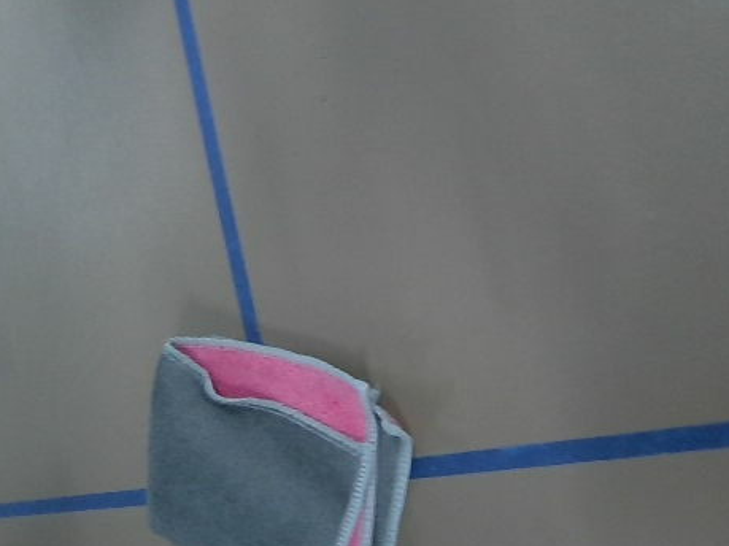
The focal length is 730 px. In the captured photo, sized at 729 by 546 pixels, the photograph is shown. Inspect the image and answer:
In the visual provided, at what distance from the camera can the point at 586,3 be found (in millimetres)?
317

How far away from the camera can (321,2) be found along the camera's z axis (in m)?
0.376

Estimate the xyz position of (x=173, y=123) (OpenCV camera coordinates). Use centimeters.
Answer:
(-11.1, -8.7, 42.1)

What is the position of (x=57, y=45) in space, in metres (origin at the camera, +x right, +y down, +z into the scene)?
(-0.199, -0.148, 0.466)

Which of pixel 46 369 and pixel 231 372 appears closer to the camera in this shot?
pixel 231 372

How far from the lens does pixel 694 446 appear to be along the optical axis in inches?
11.73

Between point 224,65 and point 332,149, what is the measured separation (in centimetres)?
8.6

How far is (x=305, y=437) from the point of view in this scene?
360 mm

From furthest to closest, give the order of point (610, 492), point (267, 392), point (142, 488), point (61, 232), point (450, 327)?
point (61, 232)
point (142, 488)
point (267, 392)
point (450, 327)
point (610, 492)

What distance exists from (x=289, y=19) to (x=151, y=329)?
193 mm

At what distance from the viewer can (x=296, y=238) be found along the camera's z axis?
383mm

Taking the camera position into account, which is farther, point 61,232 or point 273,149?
point 61,232

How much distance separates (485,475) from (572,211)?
124 millimetres

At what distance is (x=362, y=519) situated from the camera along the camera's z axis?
0.348 metres

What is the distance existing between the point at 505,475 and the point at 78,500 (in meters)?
0.281

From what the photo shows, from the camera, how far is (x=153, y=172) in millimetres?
428

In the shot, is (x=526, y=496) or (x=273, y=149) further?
(x=273, y=149)

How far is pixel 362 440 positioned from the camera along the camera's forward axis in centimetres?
34.9

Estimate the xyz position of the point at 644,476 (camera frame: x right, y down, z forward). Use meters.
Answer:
(0.114, 0.083, 0.306)

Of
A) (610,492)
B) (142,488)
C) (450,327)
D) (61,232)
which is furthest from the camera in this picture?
(61,232)

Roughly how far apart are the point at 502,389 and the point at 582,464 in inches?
1.77

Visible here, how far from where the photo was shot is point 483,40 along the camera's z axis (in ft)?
1.108

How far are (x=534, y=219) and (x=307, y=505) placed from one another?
176mm
